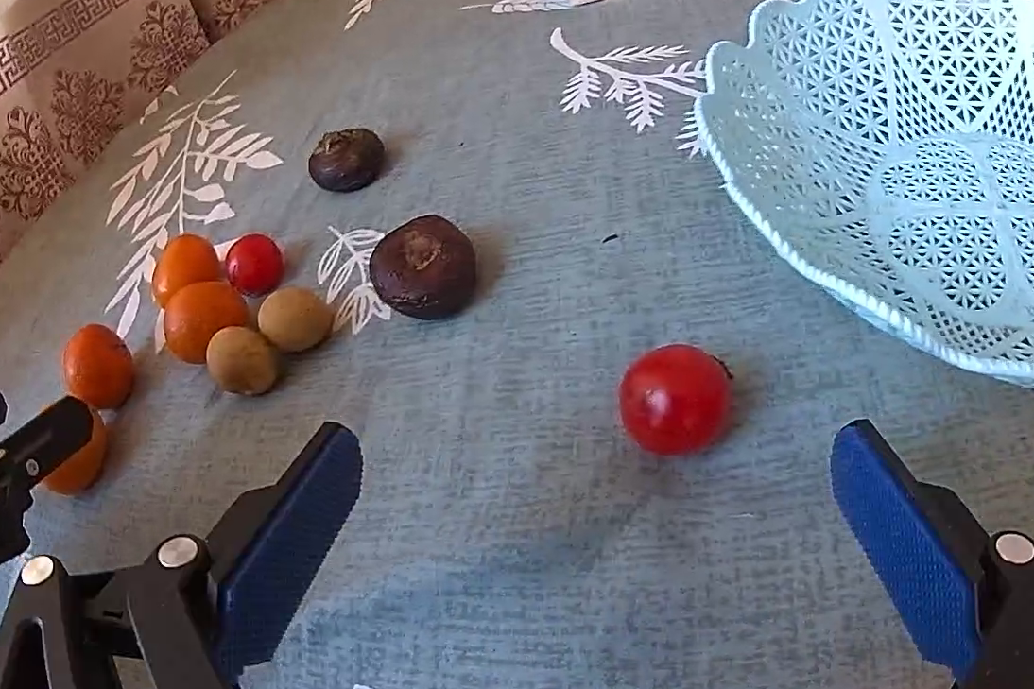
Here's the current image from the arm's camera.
(1) How far into the scene is the red tomato @ [673, 394], counting from the camera?
Solution: Approximately 138 mm.
(2) Edge to edge, how wide is the red tomato @ [673, 394]?
Solution: I'd say 28 mm.
(3) Along the viewing direction, how far away is the light blue lattice basket?
Solution: That's 183 mm.
